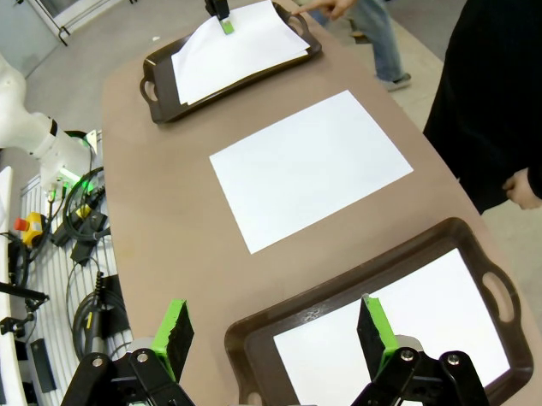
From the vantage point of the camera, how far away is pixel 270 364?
0.390 metres

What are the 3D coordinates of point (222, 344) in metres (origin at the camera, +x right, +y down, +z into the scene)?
(-0.073, 0.210, 0.420)

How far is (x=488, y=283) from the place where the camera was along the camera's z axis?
361 mm

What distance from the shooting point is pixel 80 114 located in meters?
2.171

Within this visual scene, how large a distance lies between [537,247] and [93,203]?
186.0 centimetres

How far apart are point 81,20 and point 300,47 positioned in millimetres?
4114

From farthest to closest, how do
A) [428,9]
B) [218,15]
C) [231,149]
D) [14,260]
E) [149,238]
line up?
[428,9] > [14,260] > [218,15] > [231,149] > [149,238]

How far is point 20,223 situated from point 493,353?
1.119 m

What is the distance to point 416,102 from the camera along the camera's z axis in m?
1.574

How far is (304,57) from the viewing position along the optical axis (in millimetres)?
585

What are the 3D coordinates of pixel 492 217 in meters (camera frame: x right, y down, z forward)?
(1.084, 0.063, 1.234)

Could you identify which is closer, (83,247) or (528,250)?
(83,247)

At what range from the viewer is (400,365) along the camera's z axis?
84 mm

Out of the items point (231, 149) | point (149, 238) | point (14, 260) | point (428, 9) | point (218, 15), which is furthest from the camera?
point (428, 9)

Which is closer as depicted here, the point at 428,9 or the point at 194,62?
the point at 194,62

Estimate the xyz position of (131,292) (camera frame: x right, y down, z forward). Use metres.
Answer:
(-0.243, 0.155, 0.483)

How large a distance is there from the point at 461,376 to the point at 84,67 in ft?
11.303

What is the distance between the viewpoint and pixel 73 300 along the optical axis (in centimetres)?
65.7

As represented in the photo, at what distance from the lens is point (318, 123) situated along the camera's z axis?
1.778 feet

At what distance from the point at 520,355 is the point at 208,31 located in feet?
3.065

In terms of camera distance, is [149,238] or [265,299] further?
[149,238]

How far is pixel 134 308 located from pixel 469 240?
545mm

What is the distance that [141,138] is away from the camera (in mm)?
625
